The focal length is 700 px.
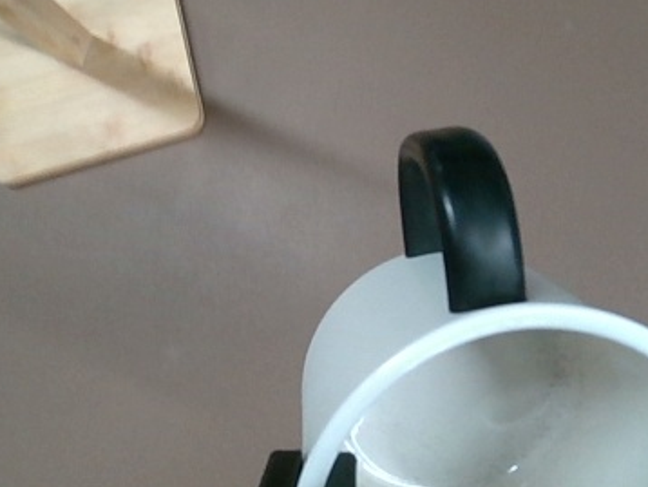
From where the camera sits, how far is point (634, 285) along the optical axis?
1.437ft

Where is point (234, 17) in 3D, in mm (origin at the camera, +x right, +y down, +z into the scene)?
(-64, -161, 505)

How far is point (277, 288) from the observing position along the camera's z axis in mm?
473

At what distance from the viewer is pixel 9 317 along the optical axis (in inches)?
19.68

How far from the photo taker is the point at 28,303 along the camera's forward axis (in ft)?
1.639

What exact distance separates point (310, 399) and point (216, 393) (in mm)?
321

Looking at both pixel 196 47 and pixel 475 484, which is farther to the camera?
pixel 196 47

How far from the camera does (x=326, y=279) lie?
46.9 cm

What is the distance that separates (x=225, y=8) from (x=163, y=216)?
0.156 metres

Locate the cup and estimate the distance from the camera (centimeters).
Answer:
[545, 482], 19.4 centimeters

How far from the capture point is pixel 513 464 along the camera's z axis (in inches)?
8.09

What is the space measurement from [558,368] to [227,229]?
0.319 meters

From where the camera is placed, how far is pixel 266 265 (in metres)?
0.476

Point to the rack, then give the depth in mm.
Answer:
(76, 55), 498 mm

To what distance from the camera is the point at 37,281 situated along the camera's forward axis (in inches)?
19.70

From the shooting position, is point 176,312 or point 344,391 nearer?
point 344,391

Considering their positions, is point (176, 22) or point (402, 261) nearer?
point (402, 261)

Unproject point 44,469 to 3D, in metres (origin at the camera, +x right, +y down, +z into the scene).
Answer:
(-0.190, 0.154, 0.481)

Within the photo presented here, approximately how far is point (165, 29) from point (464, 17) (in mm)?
209
